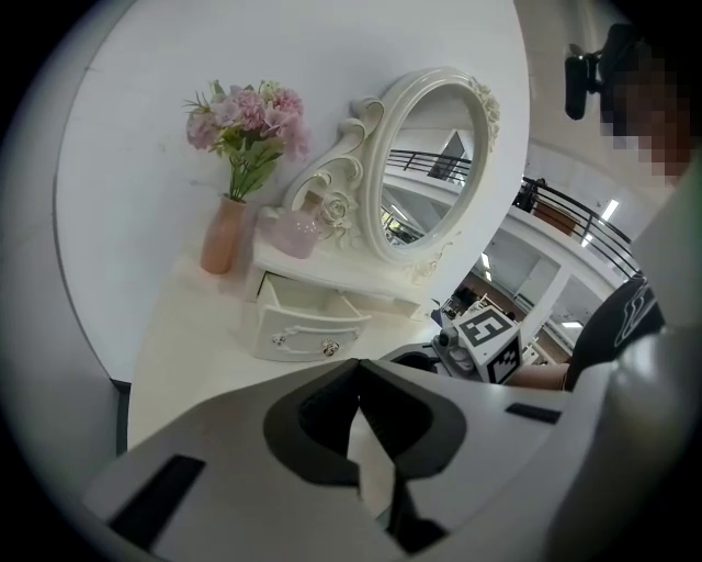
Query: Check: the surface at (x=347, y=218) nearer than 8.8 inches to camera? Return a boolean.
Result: False
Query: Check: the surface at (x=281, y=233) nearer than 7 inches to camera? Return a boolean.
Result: False
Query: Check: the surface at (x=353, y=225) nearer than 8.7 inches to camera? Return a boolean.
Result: False
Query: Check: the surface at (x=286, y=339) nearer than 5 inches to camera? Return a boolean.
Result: False
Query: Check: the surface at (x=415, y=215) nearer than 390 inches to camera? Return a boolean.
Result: True
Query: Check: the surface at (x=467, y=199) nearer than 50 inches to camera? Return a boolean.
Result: True
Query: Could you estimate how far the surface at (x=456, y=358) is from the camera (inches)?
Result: 7
